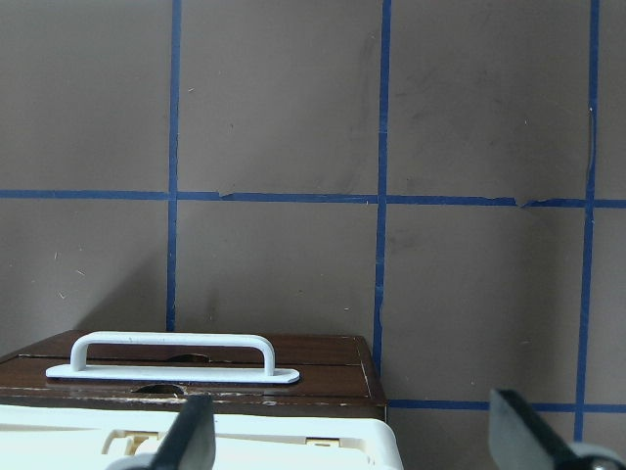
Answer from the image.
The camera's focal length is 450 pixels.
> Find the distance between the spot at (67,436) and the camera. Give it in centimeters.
28.7
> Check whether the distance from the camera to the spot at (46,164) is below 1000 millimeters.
Yep.
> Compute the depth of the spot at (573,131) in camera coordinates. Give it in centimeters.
51.3
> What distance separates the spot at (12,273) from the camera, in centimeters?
53.8
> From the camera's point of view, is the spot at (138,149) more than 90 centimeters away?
Nope.
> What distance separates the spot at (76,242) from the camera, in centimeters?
53.4
